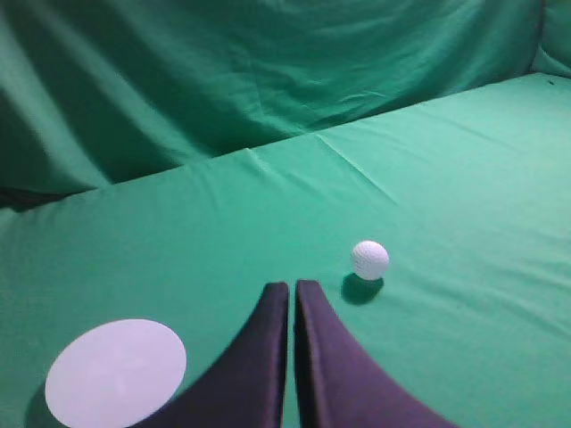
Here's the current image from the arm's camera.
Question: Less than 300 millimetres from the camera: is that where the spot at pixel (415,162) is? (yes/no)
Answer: no

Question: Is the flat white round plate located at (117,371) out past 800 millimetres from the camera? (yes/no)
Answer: no

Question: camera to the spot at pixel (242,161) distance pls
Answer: 745 millimetres

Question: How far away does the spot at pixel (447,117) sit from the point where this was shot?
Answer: 799 millimetres

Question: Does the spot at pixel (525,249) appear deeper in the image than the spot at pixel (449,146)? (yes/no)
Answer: no

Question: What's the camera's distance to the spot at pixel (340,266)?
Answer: 485 millimetres

